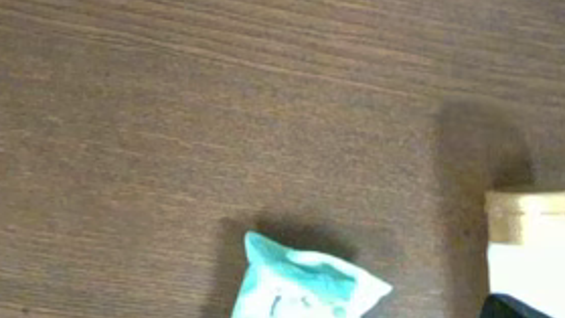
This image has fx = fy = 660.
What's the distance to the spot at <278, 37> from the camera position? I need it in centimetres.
The z-distance from the camera to the spot at <278, 37> is 36.1 centimetres.
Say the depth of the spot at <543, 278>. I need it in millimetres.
The depth of the spot at <543, 278> is 342 millimetres.
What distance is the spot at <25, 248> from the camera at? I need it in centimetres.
The spot at <25, 248> appears at a camera distance of 32.6 centimetres.
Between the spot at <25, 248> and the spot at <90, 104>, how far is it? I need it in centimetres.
The spot at <90, 104> and the spot at <25, 248> are 8.2 centimetres apart.
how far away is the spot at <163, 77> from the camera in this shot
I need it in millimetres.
The spot at <163, 77> is at a depth of 346 millimetres.
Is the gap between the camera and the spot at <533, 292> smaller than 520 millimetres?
yes
